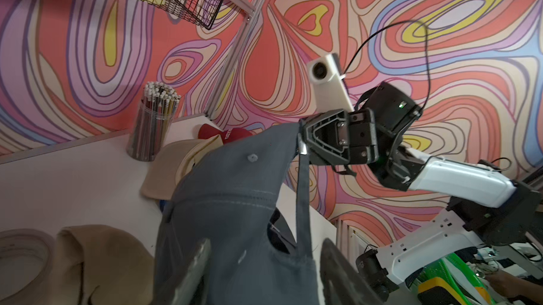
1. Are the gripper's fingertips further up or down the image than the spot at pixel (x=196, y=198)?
In the image, the gripper's fingertips appear further down.
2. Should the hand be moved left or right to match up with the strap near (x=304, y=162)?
The strap near (x=304, y=162) lies to the gripper's right.
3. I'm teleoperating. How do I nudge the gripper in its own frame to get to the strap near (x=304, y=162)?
Move the gripper 0.044 m to the right, 0.031 m down and 0.115 m forward.
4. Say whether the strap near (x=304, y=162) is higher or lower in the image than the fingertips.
The strap near (x=304, y=162) is higher in the image.
